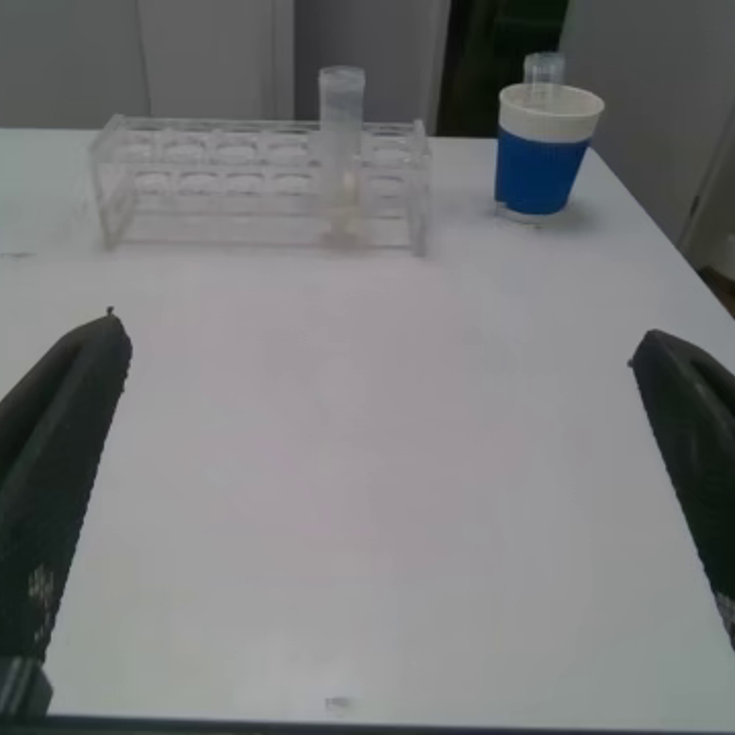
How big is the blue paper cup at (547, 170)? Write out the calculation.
True size: about 9.4 cm
Edge pixels: (545, 216), (552, 94)
Size in pixels = sqrt((552 - 545)^2 + (216 - 94)^2) = 122 px
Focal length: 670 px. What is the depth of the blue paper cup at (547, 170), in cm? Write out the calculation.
Distance = focal length * true size / size in pixels = 670 * 9.4 / 122 = 51.6 cm
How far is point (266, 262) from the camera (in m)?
0.48
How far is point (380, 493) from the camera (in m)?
0.32
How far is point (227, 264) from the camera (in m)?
0.48
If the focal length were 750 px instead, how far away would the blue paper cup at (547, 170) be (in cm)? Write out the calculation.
Distance = focal length * true size / size in pixels = 750 * 9.4 / 122 = 57.8 cm
